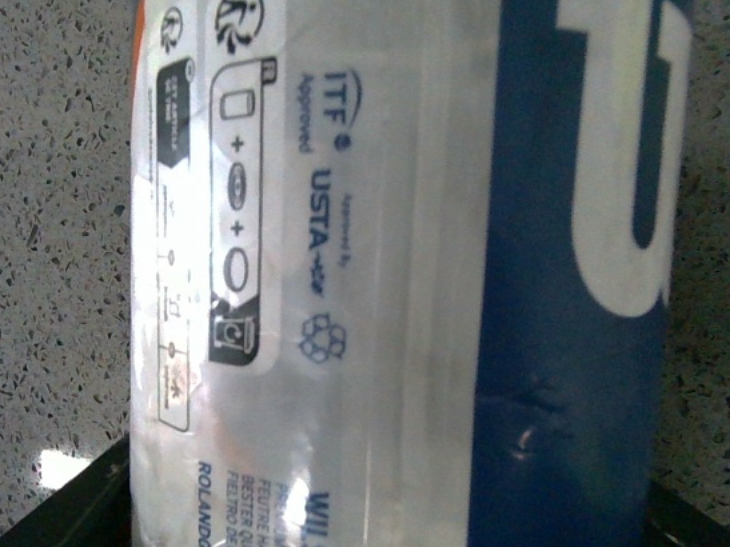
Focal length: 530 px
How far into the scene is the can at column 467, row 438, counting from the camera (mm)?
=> The can sits about 57 mm away.
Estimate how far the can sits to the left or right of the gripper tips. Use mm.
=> Should be 10 mm to the right.
